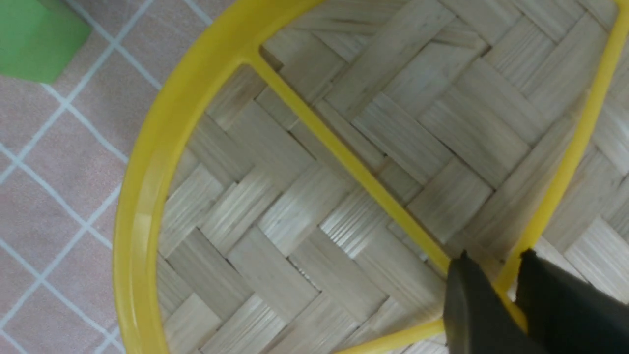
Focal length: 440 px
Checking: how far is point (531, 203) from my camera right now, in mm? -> 137 mm
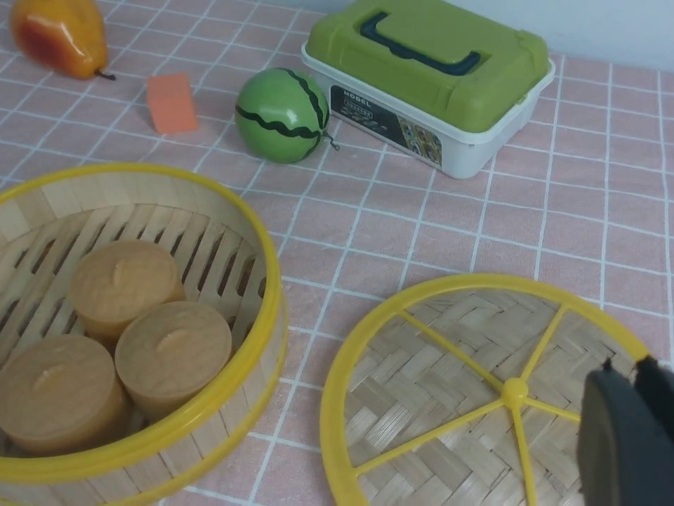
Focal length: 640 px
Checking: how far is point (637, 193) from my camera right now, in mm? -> 522 mm
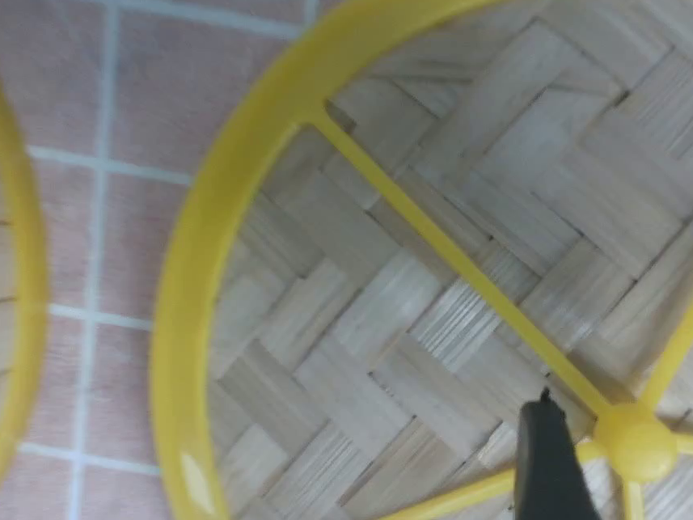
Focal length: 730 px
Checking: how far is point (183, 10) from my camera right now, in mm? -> 193 mm
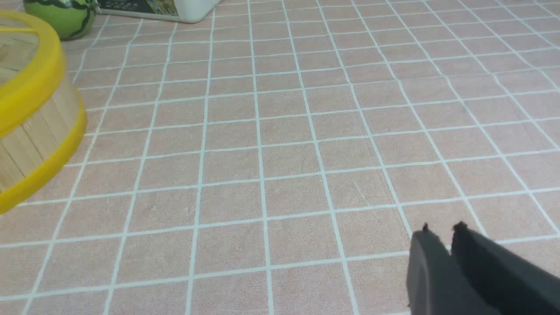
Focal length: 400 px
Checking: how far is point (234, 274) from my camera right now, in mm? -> 252 mm
